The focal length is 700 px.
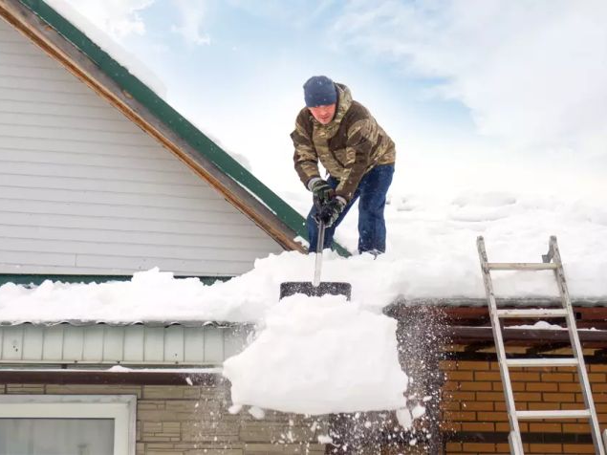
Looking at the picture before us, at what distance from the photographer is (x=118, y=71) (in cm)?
560

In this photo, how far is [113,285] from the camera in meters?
4.72

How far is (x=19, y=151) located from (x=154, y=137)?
3.77 feet

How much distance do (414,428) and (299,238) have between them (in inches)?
69.6

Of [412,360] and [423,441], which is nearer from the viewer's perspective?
[412,360]

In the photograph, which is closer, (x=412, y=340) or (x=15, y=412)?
(x=412, y=340)

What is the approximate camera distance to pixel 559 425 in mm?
6038

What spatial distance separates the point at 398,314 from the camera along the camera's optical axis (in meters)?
4.14

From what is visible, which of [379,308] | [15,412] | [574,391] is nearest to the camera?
[379,308]

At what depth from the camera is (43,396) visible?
16.9 ft

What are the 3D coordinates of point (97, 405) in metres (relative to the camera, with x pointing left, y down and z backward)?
(1.51, 1.31, -5.15)

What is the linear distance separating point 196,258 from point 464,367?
2.47 m

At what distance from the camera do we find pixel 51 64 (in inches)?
237

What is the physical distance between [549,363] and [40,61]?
4734mm

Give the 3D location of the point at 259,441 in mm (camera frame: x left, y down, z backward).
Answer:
(326, 1583, -5199)

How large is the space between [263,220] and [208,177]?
57cm

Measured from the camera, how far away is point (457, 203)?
26.5 ft

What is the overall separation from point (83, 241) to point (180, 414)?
5.55 ft

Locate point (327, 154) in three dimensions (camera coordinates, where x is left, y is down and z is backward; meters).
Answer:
(-0.18, -0.54, -5.21)

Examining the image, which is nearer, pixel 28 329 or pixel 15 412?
pixel 28 329

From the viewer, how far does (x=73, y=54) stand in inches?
222

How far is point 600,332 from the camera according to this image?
4.33 metres

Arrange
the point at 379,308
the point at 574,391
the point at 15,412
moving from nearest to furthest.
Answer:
1. the point at 379,308
2. the point at 15,412
3. the point at 574,391
